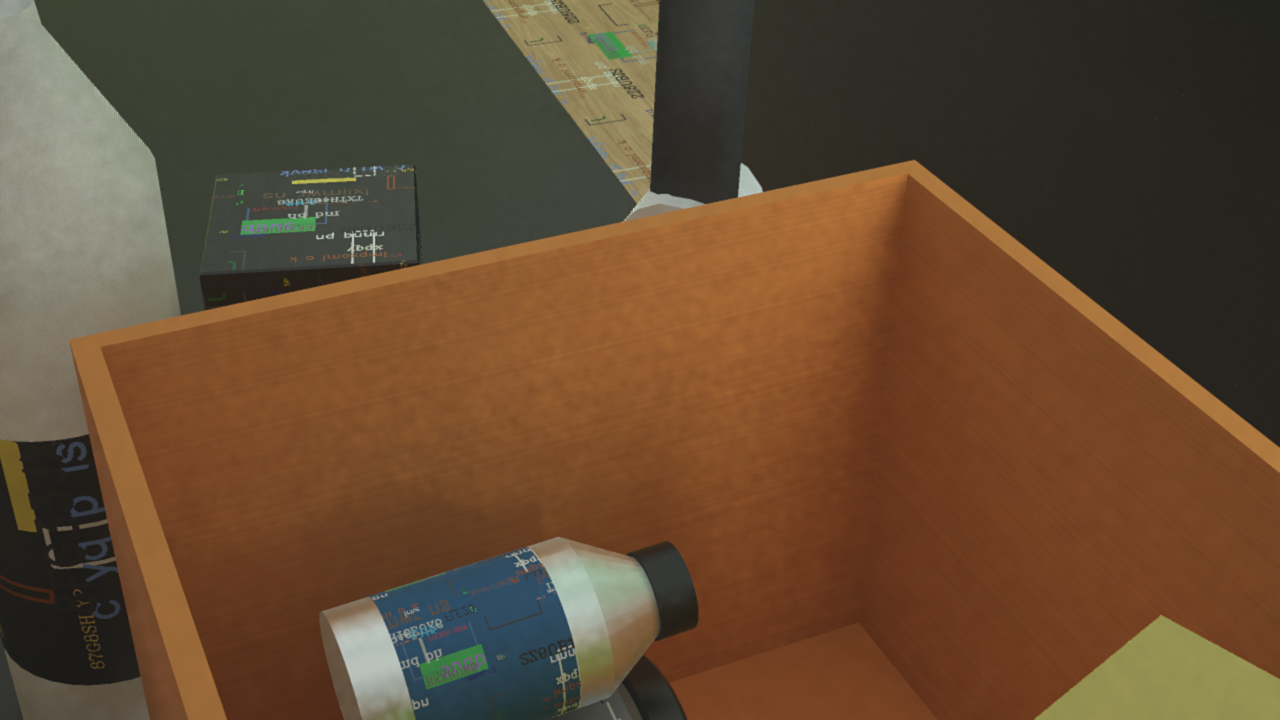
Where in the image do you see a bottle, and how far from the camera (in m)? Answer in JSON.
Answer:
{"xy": [507, 634], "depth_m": 0.509}

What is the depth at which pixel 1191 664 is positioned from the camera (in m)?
0.43

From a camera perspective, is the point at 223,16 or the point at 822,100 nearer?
the point at 223,16

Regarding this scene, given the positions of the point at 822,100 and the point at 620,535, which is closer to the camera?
the point at 620,535

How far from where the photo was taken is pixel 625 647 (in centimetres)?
52.5

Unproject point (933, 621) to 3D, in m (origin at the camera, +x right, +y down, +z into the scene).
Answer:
(0.116, 0.103, 0.666)

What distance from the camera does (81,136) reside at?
1.793ft

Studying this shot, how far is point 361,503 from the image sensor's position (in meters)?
0.58

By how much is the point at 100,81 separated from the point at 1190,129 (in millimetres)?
736

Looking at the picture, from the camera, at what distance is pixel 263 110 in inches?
45.41

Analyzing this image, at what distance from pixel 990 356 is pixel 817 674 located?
0.18 meters

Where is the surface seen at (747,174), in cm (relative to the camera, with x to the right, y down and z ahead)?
(5.0, -8.6, 78.1)

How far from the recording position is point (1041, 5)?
1180 mm

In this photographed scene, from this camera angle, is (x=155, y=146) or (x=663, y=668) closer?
(x=663, y=668)

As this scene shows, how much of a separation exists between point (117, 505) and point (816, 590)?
33.0cm

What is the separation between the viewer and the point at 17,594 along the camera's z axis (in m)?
0.62

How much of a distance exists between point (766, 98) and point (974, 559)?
109.8 centimetres

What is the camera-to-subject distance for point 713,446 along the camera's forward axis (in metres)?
0.64
